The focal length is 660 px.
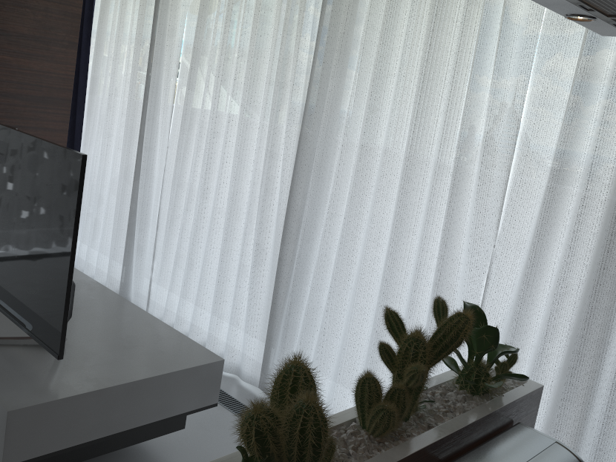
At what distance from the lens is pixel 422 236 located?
2766mm

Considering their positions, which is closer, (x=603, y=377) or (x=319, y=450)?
(x=319, y=450)

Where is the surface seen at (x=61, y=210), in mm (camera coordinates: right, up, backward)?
(-822, 69, -2160)

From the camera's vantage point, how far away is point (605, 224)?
2.29 meters

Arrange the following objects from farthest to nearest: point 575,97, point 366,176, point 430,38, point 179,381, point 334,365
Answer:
point 334,365 → point 366,176 → point 430,38 → point 179,381 → point 575,97

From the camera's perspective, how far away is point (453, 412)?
1.54m

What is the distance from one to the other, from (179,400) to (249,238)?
1.19 meters

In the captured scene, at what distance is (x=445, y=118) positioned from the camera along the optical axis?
2665 millimetres

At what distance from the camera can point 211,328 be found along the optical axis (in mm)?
3729

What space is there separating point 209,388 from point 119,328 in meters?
0.47

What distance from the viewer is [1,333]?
2.52 meters

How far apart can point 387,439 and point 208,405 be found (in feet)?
4.87

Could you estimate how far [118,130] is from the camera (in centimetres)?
434

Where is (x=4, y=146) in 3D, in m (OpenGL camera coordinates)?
(-1.16, 0.32, -2.45)

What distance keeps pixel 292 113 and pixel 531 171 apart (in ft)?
4.18

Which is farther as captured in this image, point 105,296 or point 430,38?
point 105,296

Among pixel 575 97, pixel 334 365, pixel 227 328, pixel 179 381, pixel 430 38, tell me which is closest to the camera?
pixel 575 97

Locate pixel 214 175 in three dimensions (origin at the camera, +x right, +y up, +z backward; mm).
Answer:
(-539, 320, -3735)

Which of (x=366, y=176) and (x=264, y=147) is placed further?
(x=264, y=147)

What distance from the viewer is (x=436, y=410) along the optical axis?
1.48 meters

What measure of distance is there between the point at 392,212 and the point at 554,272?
74cm

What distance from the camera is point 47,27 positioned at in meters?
3.17

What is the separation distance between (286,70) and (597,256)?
5.67 ft
